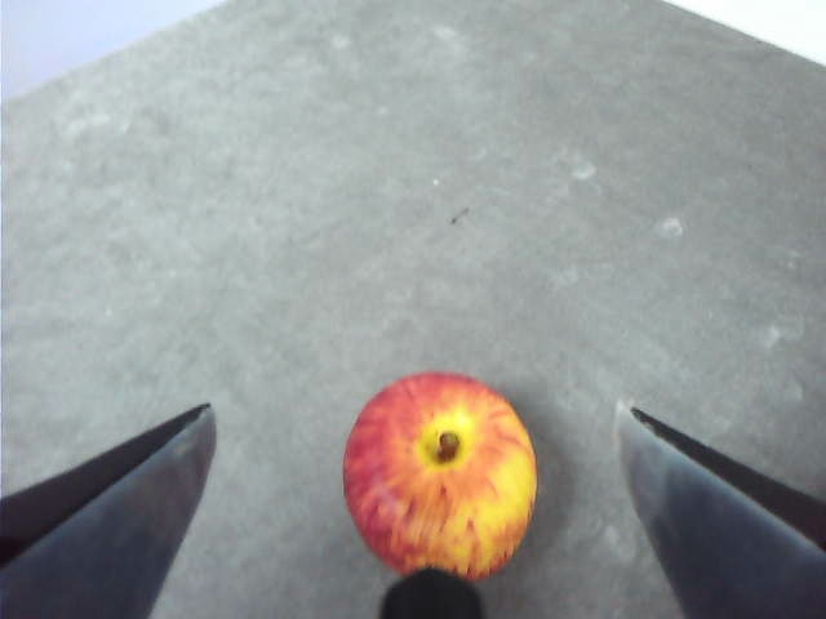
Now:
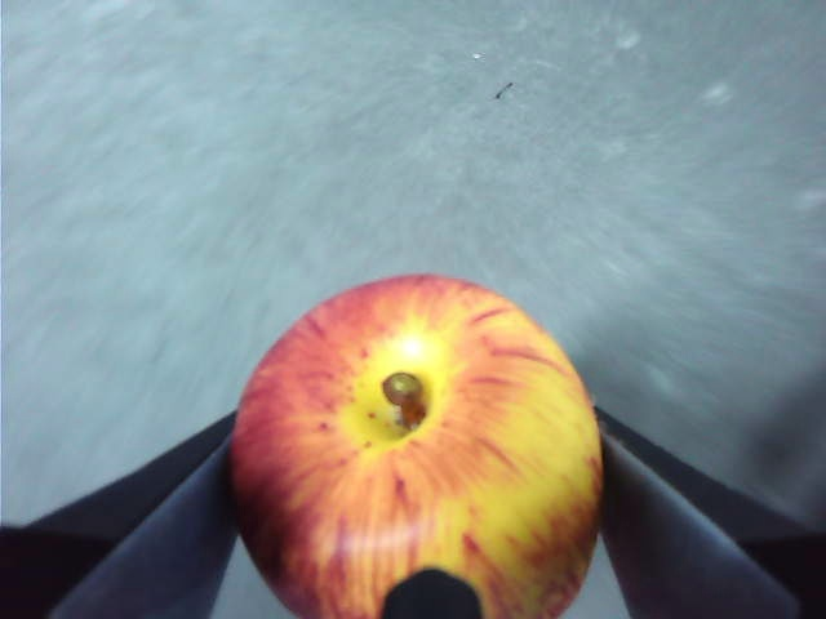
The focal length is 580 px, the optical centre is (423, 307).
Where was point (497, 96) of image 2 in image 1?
[453, 220]
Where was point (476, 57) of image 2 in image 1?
[435, 183]
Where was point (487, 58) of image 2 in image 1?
[445, 184]
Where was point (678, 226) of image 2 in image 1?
[628, 360]
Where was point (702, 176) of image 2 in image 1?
[654, 309]
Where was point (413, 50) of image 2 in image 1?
[375, 175]
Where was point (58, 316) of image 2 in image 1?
out of view
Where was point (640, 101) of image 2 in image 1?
[593, 231]
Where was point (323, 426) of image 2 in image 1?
moved
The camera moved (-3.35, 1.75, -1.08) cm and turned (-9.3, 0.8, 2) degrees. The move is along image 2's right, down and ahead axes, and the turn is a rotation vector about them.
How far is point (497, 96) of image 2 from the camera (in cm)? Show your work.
Match in image 1: (453, 220)
Lens distortion: small
Without the rotation = (453, 220) rotated by (9.3, -0.8, -2) degrees = (441, 120)
Shift in x = 441 − 497 = -56 px
Pixels from centre = 441 − 423 = 18 px
Depth = (focal length × move right − pixels from centre × move ahead) / shift = (580 × (-3.35) − 18 × (-1.08)) / (-56) = (-1943 − (-19.44)) / (-56) = -1923.56 / (-56) = 34.3 cm
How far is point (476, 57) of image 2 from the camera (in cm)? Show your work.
Match in image 1: (435, 183)
Lens distortion: small
Without the rotation = (435, 183) rotated by (9.3, -0.8, -2) degrees = (421, 80)
Shift in x = 421 − 476 = -55 px
Pixels from centre = 421 − 423 = -2 px
Depth = (focal length × move right − pixels from centre × move ahead) / shift = (580 × (-3.35) − (-2) × (-1.08)) / (-55) = (-1943 − 2.16) / (-55) = -1945.16 / (-55) = 35.4 cm
